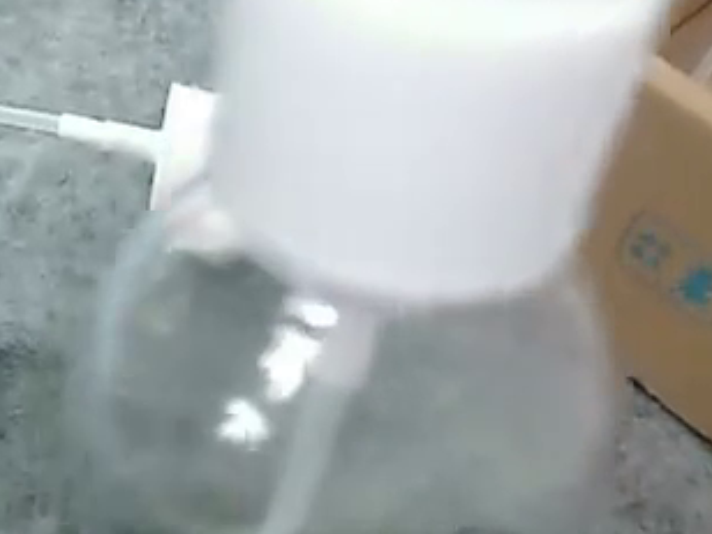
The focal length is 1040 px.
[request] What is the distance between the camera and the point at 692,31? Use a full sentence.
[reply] From the lens, the point at 692,31 is about 24.8 centimeters away.
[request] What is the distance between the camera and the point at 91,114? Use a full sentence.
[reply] From the lens, the point at 91,114 is about 20.7 centimeters away.
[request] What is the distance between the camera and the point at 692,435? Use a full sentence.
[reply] From the lens, the point at 692,435 is about 18.2 centimeters away.
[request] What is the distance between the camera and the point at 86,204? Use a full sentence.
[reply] From the lens, the point at 86,204 is about 18.9 centimeters away.
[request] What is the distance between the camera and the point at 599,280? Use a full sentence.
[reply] From the lens, the point at 599,280 is about 17.6 centimeters away.
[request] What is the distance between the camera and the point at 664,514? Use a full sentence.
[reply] From the lens, the point at 664,514 is about 17.1 centimeters away.
